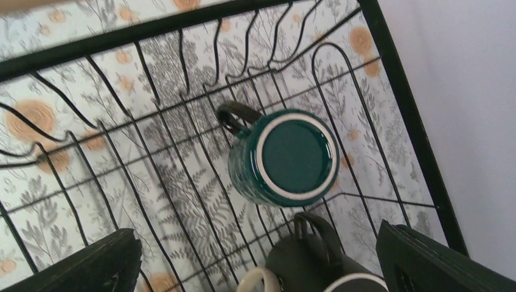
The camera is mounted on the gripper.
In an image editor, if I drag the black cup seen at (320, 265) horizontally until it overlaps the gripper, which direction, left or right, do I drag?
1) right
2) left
2)

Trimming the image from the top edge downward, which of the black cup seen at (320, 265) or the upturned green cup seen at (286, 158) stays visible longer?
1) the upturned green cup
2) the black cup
2)

